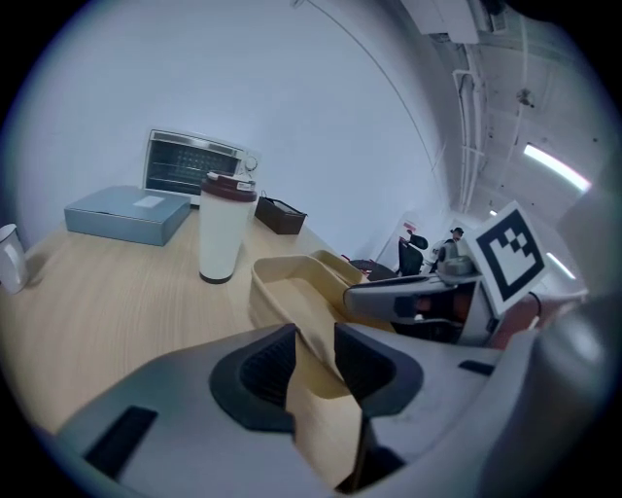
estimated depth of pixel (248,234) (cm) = 47
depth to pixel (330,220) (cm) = 126
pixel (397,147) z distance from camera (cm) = 121
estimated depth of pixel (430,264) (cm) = 260
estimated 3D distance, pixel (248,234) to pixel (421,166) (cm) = 235
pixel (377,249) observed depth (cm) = 204
